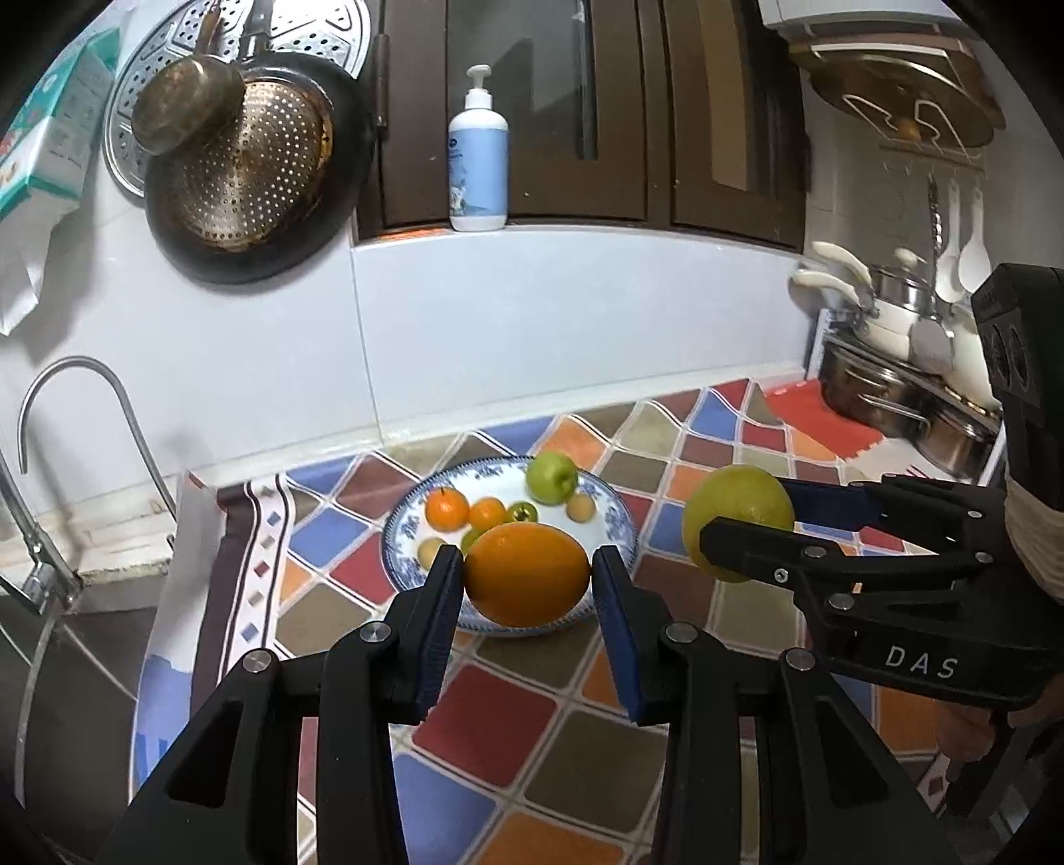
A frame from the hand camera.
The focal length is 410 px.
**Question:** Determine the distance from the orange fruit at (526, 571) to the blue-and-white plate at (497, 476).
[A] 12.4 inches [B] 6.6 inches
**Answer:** A

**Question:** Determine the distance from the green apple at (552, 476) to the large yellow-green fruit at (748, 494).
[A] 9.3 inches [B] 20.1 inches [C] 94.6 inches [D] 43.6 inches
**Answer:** A

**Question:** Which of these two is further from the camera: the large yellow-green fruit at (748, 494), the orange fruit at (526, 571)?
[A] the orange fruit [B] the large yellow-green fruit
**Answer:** B

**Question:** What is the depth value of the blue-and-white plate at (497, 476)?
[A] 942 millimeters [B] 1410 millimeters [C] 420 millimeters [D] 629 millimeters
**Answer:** C

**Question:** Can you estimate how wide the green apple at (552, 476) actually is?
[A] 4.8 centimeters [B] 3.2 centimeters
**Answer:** A

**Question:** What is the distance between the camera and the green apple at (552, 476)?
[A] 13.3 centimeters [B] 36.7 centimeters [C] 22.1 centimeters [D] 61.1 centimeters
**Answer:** B

